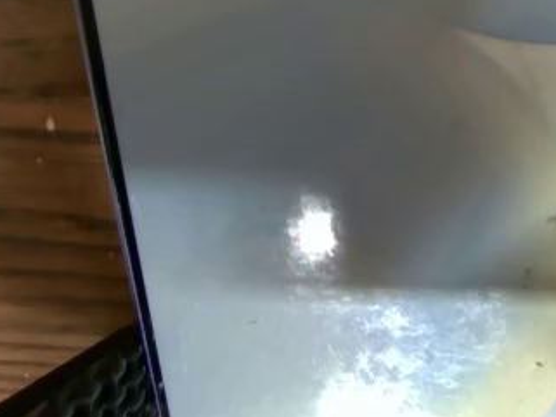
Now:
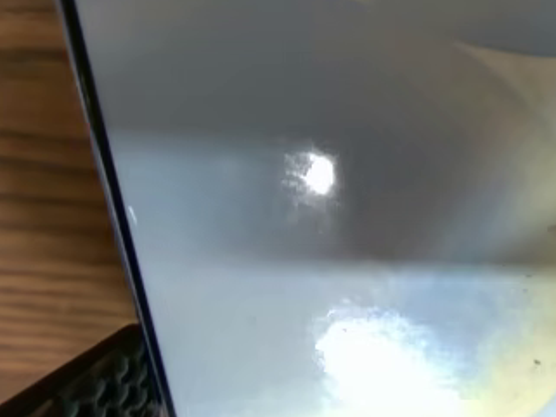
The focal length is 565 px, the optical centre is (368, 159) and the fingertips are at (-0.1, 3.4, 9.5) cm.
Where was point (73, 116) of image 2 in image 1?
[37, 190]
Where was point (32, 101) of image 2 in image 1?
out of view
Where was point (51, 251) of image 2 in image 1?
[13, 321]
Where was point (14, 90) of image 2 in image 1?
out of view
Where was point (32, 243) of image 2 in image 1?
out of view
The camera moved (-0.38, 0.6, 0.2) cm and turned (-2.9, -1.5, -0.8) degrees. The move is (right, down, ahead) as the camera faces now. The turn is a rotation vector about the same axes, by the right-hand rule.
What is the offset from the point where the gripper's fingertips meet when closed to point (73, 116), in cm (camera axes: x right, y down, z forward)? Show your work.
In image 1: (37, 190)
Lens distortion: small
With the camera's turn undone = (37, 190) rotated by (2.9, 1.5, 0.8) degrees = (57, 157)
Disparity in y = 157 - 116 = 41 px
Pixels from centre = 157 - 159 = -2 px
Depth = (focal length × move down - pixels from centre × move ahead) / disparity = (565 × 0.6 - (-2) × 0.2) / 41 = (339 - (-0.4)) / 41 = 339.4 / 41 = 8.3 cm
Right of the camera = (x - centre x) × depth / focal length = (73 - 368) × 8.3 / 565 = -4.3 cm
Down from the camera = (y - centre y) × depth / focal length = (116 - 159) × 8.3 / 565 = -0.6 cm
Offset = (right, down, depth) - fingertips = (-4.3, -0.6, 8.3) - (-0.1, 3.4, 9.5) = (-4.2, -4.0, -1.2) cm
Between the fingers? no
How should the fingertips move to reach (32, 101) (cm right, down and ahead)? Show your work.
In image 1: out of view, so can't triangulate
Depth ≈ 7.9 cm
Right of the camera = (x - centre x) × depth / focal length = (32 - 368) × 7.9 / 565 = -4.7 cm
Down from the camera = (y - centre y) × depth / focal length = (101 - 159) × 7.9 / 565 = -0.8 cm
Offset = (right, down, depth) - fingertips = (-4.7, -0.8, 7.9) - (-0.1, 3.4, 9.5) = (-4.6, -4.2, -1.6) cm
Between the fingers? no
